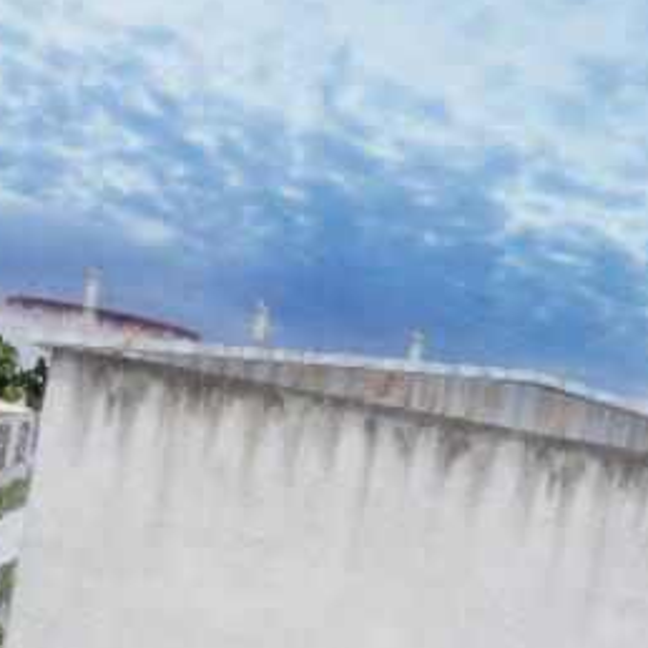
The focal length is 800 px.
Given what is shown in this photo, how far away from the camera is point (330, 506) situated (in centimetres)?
1389

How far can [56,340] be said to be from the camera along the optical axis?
12.9 meters

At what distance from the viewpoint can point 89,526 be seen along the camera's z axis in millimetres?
13228

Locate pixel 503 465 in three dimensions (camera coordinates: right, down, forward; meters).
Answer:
(3.23, 2.68, 14.45)

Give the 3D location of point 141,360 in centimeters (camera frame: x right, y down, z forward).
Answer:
(-313, 74, 1369)

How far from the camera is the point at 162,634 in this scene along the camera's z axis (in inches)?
519

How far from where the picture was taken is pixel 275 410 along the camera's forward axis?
13945 mm

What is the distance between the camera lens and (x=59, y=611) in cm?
1297

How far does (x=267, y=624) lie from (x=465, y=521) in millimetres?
4019

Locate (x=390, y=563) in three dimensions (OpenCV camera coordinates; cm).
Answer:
(119, 438, 1394)

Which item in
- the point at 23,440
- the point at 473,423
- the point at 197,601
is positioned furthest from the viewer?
the point at 23,440

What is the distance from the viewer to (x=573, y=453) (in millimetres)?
14676

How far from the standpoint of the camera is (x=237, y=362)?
45.7ft

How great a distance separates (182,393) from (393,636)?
18.9 ft

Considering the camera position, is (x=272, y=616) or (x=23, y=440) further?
(x=23, y=440)

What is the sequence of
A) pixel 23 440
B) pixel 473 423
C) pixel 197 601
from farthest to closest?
pixel 23 440, pixel 473 423, pixel 197 601

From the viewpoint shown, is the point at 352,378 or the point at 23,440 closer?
the point at 352,378

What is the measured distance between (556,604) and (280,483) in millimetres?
5597

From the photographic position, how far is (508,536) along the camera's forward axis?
47.0ft

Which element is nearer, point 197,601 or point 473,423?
point 197,601

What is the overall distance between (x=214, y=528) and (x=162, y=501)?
1035mm

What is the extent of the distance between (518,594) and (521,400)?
3.53 m

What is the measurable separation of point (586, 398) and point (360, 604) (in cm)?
539
